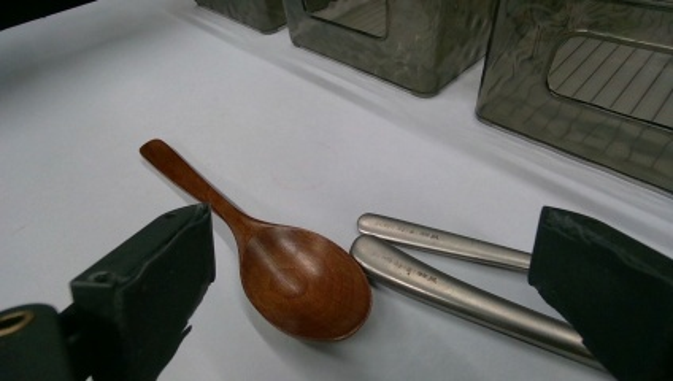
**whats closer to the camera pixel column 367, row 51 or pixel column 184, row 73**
pixel column 367, row 51

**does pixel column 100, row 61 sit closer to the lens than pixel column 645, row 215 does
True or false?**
false

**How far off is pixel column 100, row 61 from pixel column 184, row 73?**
10.9 centimetres

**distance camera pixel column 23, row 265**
17.6 centimetres

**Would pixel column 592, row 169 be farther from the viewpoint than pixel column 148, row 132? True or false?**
false

